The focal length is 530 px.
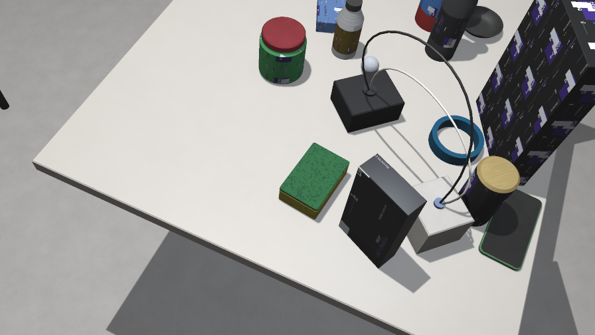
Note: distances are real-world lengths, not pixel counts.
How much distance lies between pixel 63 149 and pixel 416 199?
59.5 centimetres

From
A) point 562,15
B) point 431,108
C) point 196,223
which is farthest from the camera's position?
point 431,108

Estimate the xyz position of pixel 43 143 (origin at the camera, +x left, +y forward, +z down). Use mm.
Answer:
(852, 1791, -79)

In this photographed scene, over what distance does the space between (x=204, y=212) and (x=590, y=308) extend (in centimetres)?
135.6

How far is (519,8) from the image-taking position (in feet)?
3.924

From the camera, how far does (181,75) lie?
1.012 meters

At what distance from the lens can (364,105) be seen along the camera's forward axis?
94.1 centimetres

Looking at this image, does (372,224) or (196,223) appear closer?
(372,224)

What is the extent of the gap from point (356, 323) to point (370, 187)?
3.095 ft

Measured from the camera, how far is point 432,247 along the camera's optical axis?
85.4 centimetres

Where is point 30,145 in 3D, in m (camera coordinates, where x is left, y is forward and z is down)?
(0.892, 1.782, -0.072)

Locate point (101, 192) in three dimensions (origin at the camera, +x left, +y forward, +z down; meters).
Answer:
(0.318, 0.869, 0.041)

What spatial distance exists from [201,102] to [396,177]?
0.431 metres

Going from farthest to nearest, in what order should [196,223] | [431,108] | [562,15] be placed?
[431,108]
[196,223]
[562,15]

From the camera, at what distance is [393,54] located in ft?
3.566

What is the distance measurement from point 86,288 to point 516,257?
1201mm

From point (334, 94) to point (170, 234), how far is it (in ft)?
2.898

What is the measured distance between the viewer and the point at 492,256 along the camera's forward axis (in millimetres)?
856

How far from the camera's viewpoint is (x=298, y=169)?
2.884 feet

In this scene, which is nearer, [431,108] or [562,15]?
[562,15]

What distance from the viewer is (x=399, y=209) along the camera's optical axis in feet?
2.265

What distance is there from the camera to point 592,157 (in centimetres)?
195.3
